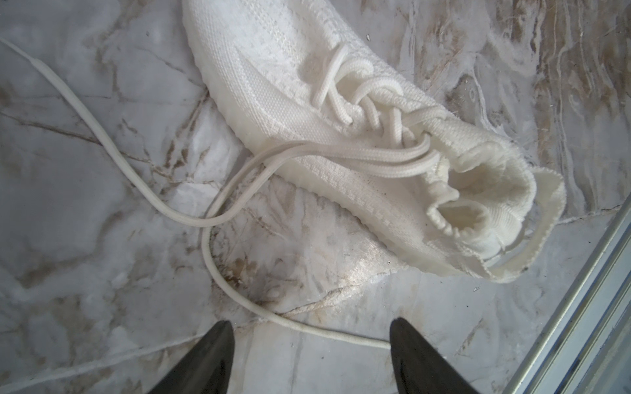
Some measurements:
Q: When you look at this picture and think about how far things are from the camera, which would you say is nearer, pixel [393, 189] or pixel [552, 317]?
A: pixel [393, 189]
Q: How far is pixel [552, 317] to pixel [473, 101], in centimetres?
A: 19
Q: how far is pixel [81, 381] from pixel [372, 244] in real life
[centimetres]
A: 21
